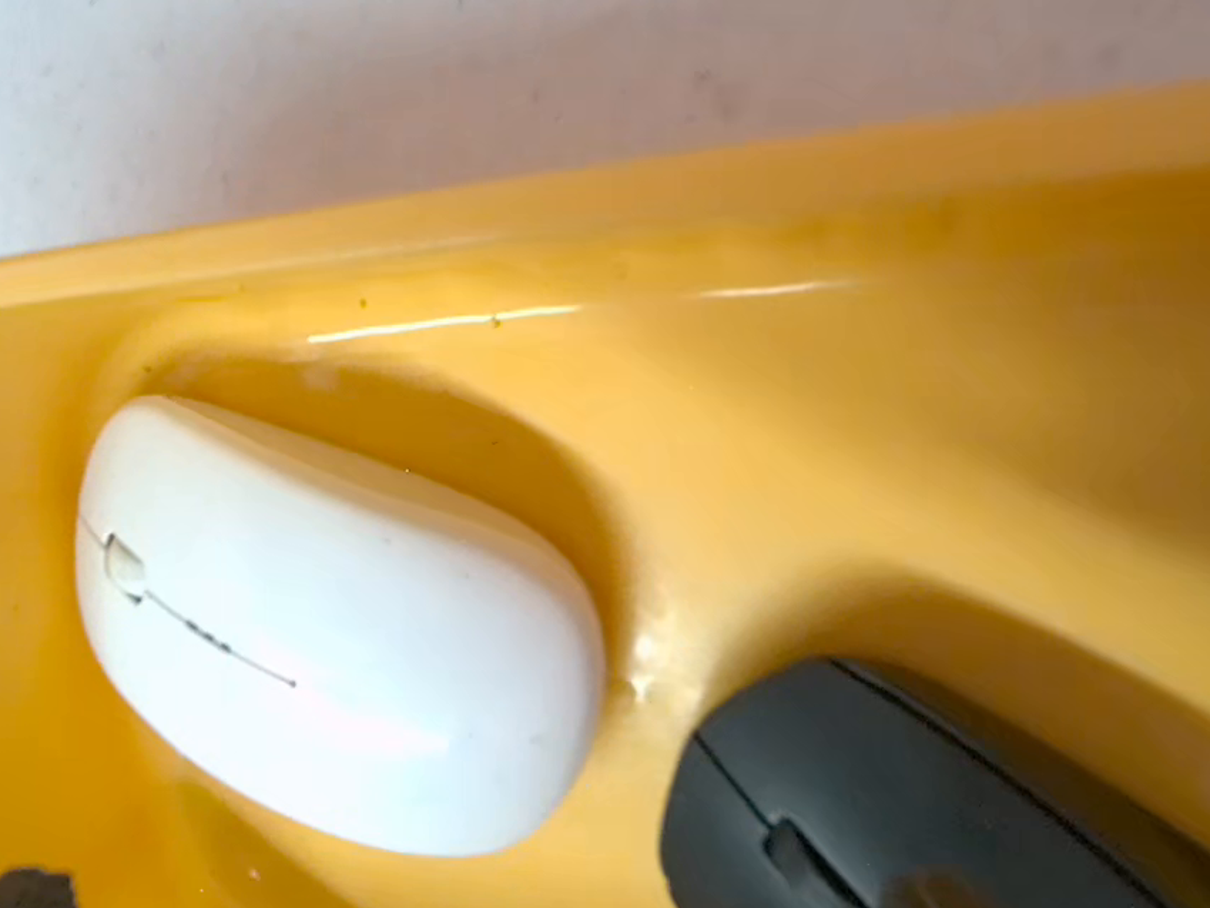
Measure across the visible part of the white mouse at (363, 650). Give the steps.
Physical size ≈ 9.8 cm
Endpoints: (77, 543), (592, 736)
Size in the image = √((592 - 77)² + (736 - 543)²) = 550 px
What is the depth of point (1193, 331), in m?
0.125
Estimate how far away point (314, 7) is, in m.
0.169
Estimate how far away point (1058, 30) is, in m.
0.127
